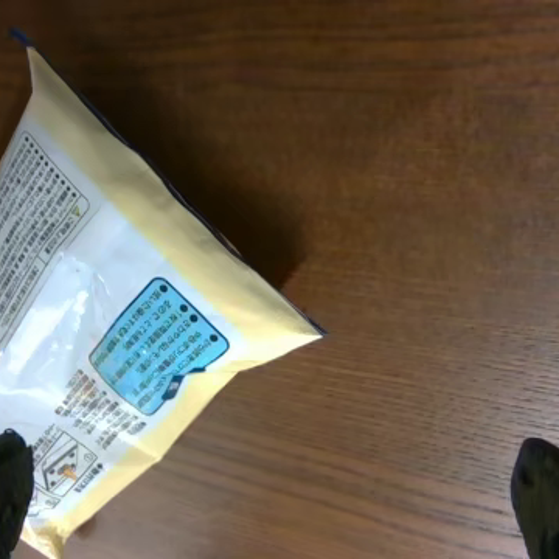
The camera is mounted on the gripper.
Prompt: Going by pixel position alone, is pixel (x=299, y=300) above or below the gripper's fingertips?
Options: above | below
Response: above

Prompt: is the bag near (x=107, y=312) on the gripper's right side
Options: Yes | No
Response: No

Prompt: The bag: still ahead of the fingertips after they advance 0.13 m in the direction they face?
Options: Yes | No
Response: No

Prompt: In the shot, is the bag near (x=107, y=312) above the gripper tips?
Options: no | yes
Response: yes

